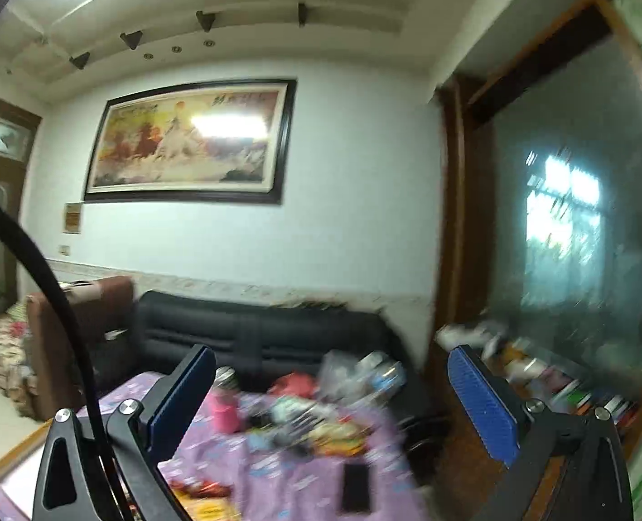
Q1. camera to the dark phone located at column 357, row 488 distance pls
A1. 0.43 m

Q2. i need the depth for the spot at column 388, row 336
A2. 1.63 m

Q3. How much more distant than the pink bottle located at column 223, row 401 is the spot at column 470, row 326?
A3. 0.72 m

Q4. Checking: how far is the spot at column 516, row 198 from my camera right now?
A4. 1.18 m

